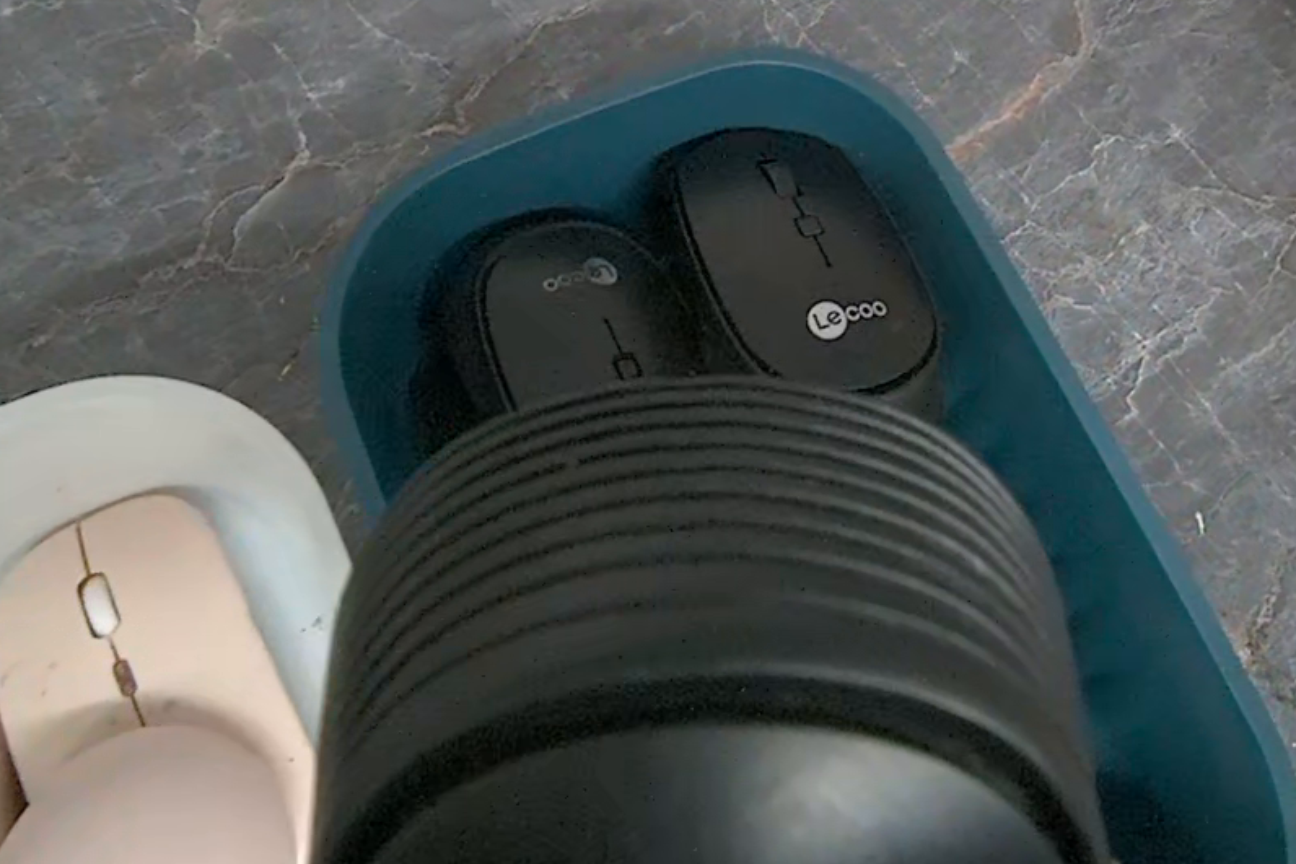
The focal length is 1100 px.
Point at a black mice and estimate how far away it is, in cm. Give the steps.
Pixel: (796, 259)
Edge pixels: (715, 328), (903, 238)
Apparent size = √((903 - 715)² + (328 - 238)²) = 208 px
Real size ≈ 5.5 cm
Distance = focal length × real size / apparent size = 1100 × 5.5 / 208 = 29.1 cm
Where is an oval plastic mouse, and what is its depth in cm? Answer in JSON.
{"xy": [712, 742], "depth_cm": 6.7}
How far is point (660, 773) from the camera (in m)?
0.067
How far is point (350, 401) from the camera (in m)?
0.241
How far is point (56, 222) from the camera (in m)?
0.315
